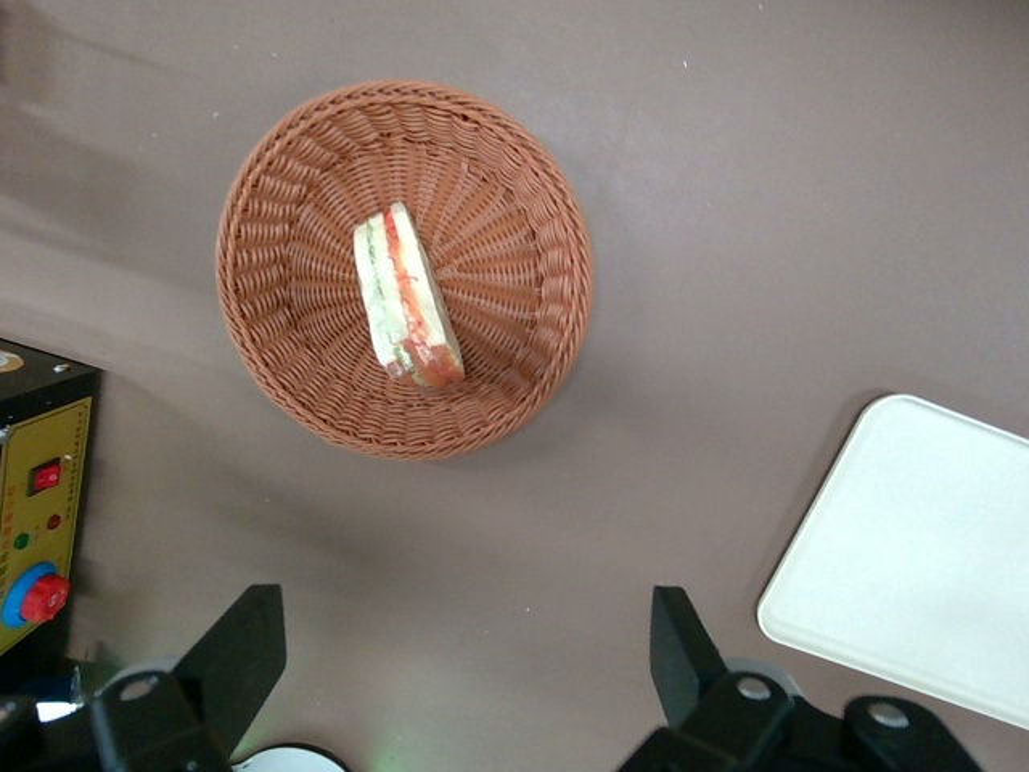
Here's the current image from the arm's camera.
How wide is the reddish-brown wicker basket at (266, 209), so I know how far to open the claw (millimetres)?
Around 294 millimetres, I'd say.
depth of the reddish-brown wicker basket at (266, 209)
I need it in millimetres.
I'd estimate 497 millimetres.
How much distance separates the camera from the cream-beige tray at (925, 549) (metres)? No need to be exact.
0.58 metres from the camera.
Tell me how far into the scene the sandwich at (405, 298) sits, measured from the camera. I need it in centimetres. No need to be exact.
About 45 centimetres from the camera.
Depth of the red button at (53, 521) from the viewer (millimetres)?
Estimated at 568 millimetres.
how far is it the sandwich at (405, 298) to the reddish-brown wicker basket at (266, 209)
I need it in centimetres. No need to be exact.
~15 centimetres
